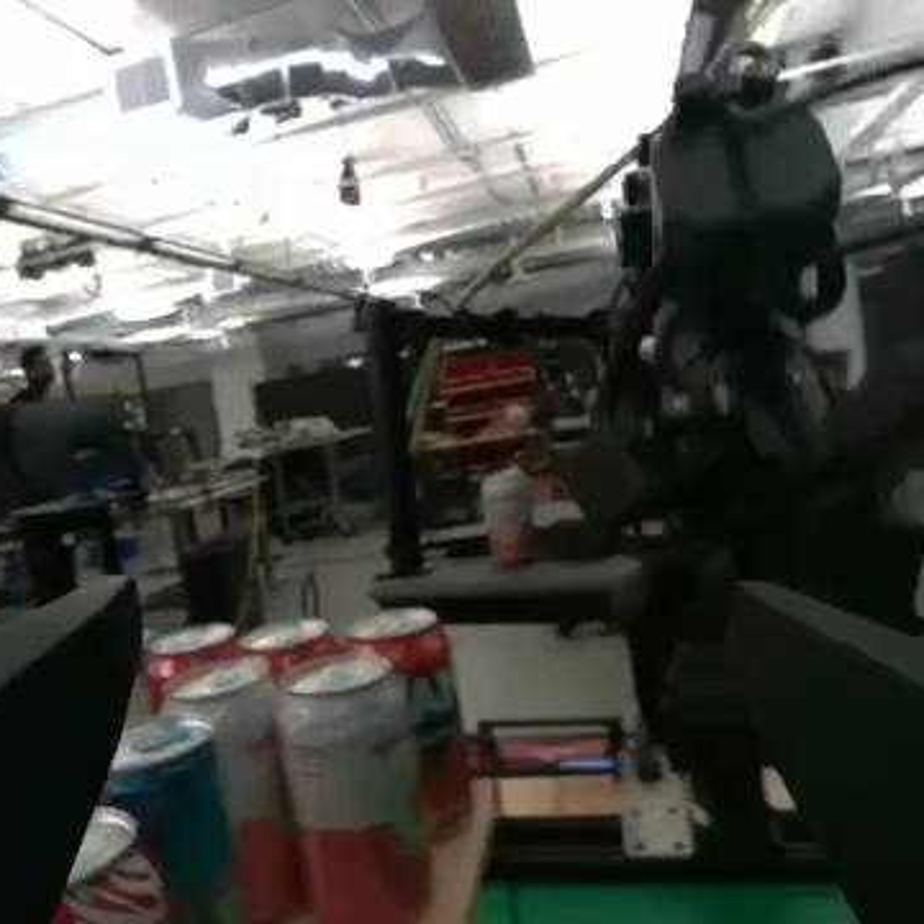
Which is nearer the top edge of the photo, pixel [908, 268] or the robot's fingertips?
Pixel [908, 268] is closer to the top edge than the robot's fingertips.
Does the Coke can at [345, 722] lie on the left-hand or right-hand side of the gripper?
I'd say left.
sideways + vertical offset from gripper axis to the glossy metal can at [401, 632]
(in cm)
Move 1.1 cm right and 19.2 cm down.
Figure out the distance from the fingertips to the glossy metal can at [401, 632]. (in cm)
36.9 cm away.
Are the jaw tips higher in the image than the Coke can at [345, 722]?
Yes.
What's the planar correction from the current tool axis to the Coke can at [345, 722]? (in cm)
You'd move 1.8 cm left and 18.4 cm down.
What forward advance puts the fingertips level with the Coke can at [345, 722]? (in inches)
8.8 in ahead.
